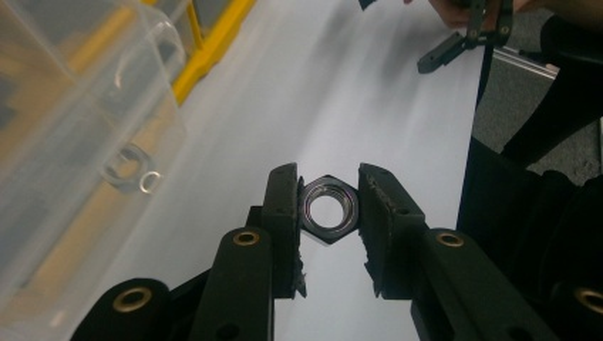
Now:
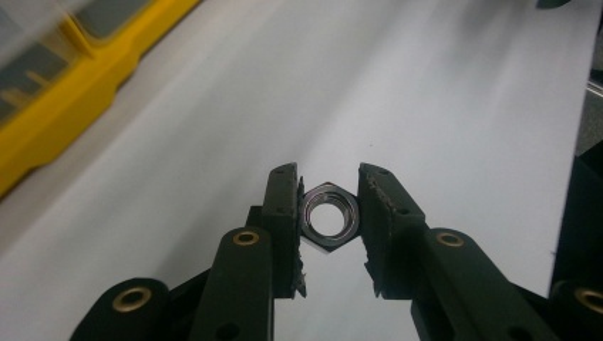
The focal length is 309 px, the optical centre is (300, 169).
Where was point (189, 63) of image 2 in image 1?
[192, 136]
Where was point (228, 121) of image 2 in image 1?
[225, 175]
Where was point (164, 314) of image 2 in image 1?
on the gripper
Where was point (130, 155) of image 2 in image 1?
[163, 209]
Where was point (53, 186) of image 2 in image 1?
[116, 238]
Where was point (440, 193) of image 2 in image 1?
hidden
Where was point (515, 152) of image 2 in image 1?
[426, 167]
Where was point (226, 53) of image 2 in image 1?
[216, 124]
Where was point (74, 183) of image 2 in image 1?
[130, 234]
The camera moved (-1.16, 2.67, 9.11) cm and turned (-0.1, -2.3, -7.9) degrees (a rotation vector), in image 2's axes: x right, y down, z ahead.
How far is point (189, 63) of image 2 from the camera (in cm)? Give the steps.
Match in image 1: (192, 136)
Lens distortion: small
Without the rotation = (192, 136) rotated by (0.1, 2.3, 7.9) degrees = (211, 122)
Disparity in y = 122 - 63 = 59 px
Pixels from centre = 122 - 169 = -47 px
Depth = (focal length · move down - pixels from centre · move ahead) / disparity = (309 · 2.67 - (-47) · 9.11) / 59 = (825.03 - (-428.17)) / 59 = 1253.2 / 59 = 21.2 cm
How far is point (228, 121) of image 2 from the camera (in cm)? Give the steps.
Match in image 1: (225, 175)
Lens distortion: small
Without the rotation = (225, 175) rotated by (0.1, 2.3, 7.9) degrees = (238, 165)
Disparity in y = 165 - 121 = 44 px
Pixels from centre = 165 - 169 = -4 px
Depth = (focal length · move down - pixels from centre · move ahead) / disparity = (309 · 2.67 - (-4) · 9.11) / 44 = (825.03 - (-36.44)) / 44 = 861.47 / 44 = 19.6 cm
